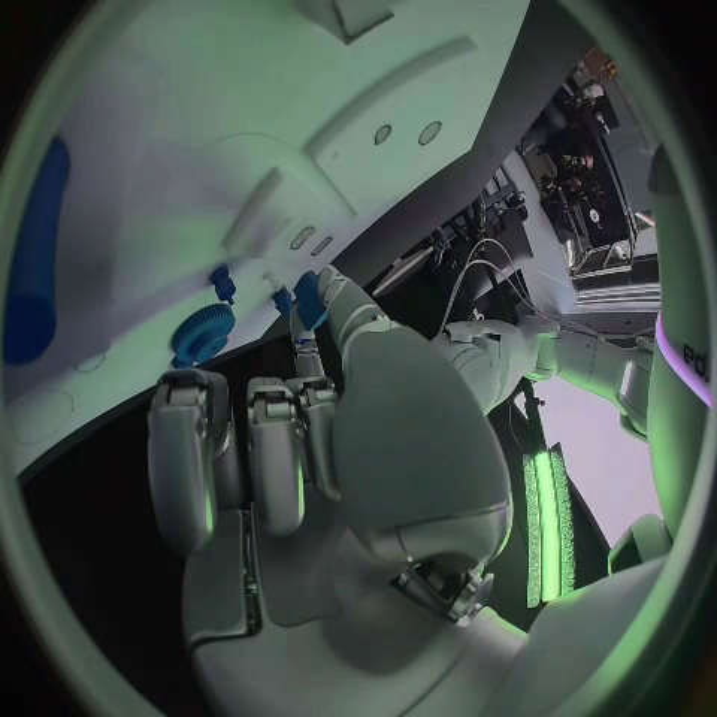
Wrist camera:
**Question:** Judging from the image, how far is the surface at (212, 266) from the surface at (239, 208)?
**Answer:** approx. 1.6 inches

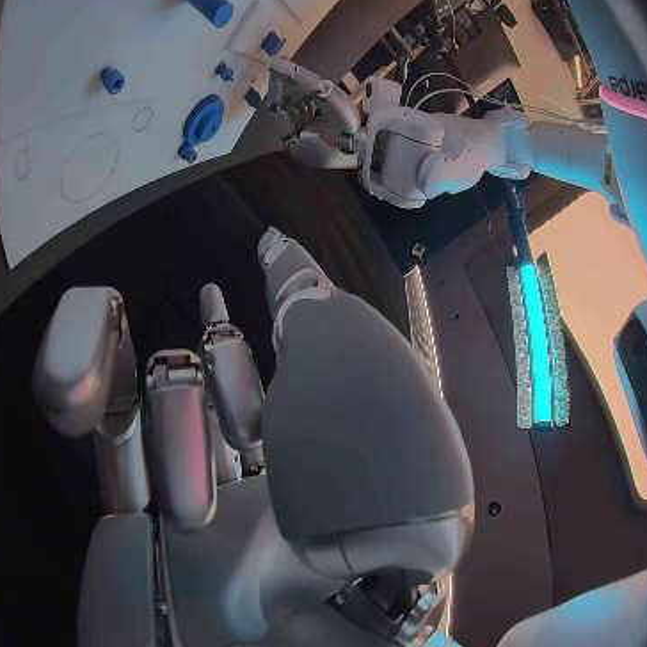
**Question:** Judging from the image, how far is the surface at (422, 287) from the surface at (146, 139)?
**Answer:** approx. 117.1 inches

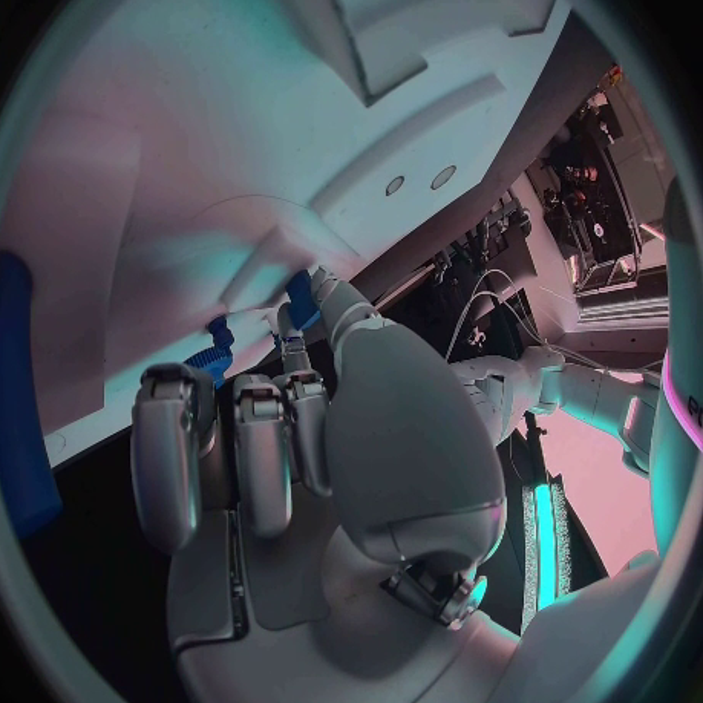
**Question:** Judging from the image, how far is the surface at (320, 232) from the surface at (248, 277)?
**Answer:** approx. 1.8 inches

